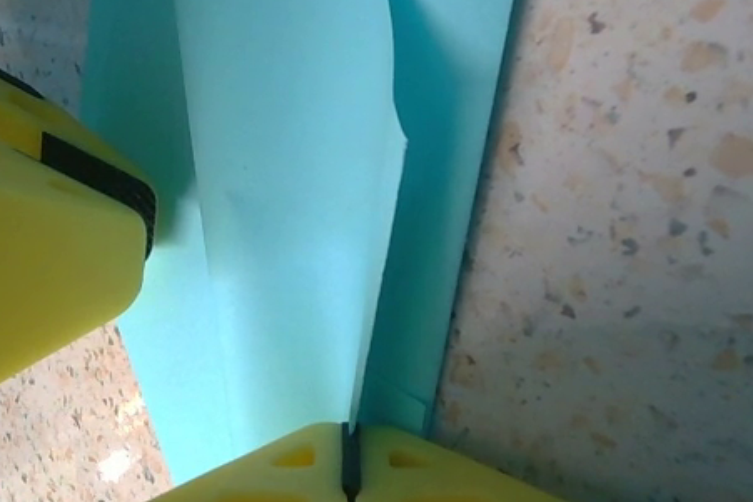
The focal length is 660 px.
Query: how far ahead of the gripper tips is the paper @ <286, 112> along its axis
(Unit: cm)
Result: Approximately 2.6 cm
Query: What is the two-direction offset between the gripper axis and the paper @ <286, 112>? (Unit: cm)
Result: Left 1.0 cm / up 4.3 cm
